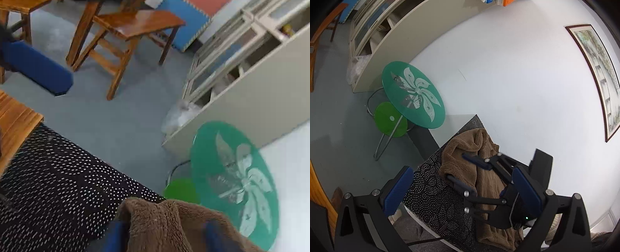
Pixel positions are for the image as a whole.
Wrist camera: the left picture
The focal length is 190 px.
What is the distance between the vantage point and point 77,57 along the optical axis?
1.343 meters

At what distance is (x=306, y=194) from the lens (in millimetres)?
601

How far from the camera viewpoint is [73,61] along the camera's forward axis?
1.344 m

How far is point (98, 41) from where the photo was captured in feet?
4.252

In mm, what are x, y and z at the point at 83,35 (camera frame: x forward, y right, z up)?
(1205, -493, 657)

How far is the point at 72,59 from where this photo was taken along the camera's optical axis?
133.2 centimetres

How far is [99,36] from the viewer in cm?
126.7

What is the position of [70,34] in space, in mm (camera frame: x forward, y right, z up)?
(1588, -786, 917)

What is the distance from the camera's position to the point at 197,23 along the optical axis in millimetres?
2123

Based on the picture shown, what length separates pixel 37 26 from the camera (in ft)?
4.782

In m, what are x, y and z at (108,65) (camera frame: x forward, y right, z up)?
(1.349, -0.335, 0.452)

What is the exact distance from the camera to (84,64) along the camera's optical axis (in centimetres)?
138.1

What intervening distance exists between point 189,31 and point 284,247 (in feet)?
7.776
